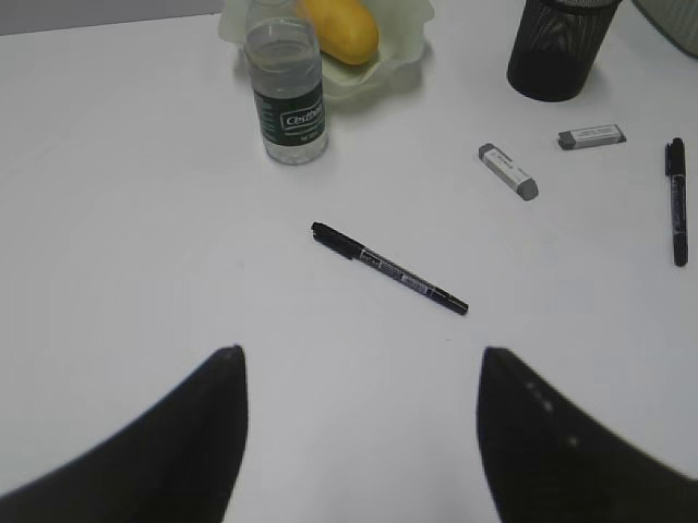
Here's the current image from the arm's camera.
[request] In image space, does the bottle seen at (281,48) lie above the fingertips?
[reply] yes
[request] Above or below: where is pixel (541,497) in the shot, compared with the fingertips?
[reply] below
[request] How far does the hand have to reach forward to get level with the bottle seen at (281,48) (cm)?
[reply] 32.2 cm
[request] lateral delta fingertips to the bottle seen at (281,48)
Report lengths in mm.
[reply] left: 54 mm
